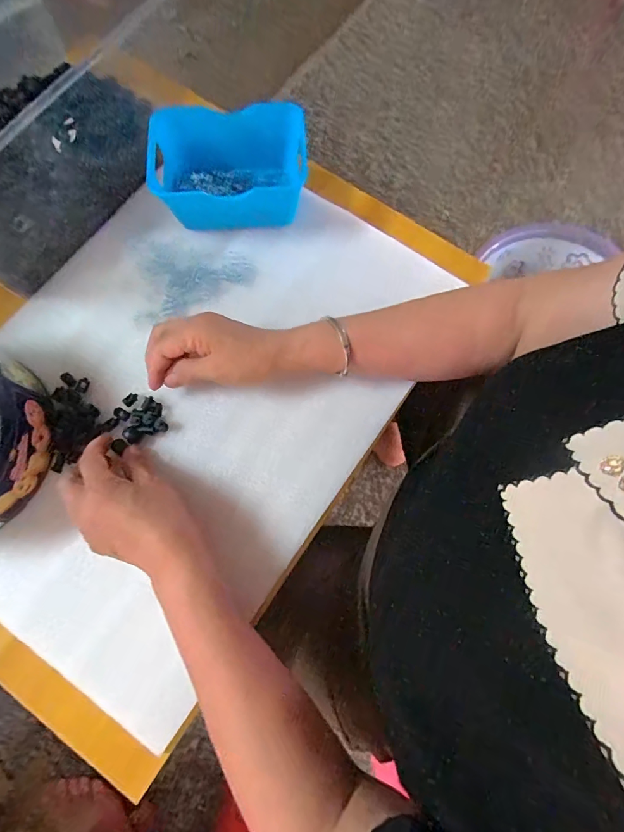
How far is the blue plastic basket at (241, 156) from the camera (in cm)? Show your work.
Edges: (146, 166), (307, 166)
True size ≈ 16.9 cm
Size in pixels = 307 − 146 = 161 px
Focal length ≈ 420 px
Depth = focal length × true size / size in pixels = 420 × 16.9 / 161 = 44.1 cm
